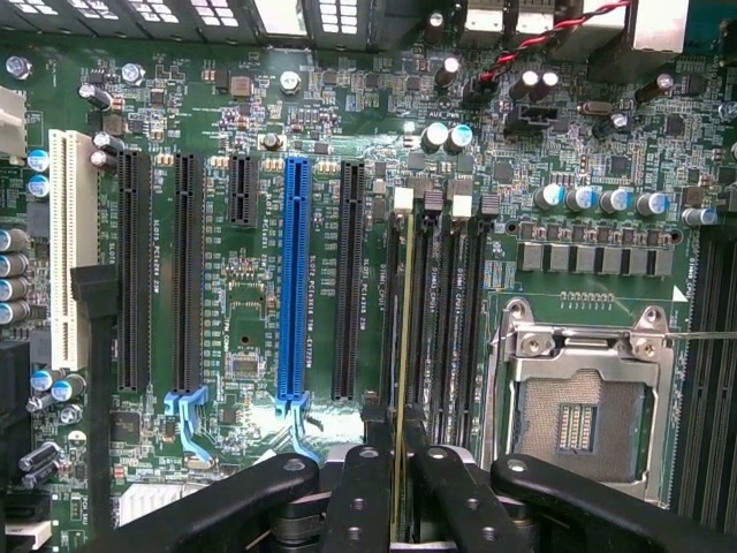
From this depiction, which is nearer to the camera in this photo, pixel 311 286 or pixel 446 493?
pixel 446 493

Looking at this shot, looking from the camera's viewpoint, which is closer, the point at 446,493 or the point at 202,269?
the point at 446,493

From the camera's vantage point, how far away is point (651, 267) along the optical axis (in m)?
0.17

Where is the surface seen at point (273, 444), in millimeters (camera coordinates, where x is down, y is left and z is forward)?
(65, 38, 182)

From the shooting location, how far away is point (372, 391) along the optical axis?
18.1cm

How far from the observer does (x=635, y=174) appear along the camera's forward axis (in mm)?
177

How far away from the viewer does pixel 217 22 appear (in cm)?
15.3

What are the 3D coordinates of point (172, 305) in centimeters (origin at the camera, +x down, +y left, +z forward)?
(0.9, 7.5, 17.3)

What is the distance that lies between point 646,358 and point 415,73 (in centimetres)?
14.4

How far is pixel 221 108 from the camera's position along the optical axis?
0.17m

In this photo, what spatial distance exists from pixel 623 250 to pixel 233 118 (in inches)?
6.22

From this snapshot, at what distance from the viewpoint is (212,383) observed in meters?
0.18

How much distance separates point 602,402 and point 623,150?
0.10 metres

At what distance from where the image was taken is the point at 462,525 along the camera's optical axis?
78 mm

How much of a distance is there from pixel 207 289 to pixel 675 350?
0.19 metres

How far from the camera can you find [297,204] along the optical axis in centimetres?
16.7

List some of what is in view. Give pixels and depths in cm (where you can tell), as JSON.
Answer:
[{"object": "silver square CPU socket", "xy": [582, 398], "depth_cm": 18.1}, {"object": "ram", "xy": [400, 369]}, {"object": "white latch", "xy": [402, 198], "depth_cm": 15.6}]
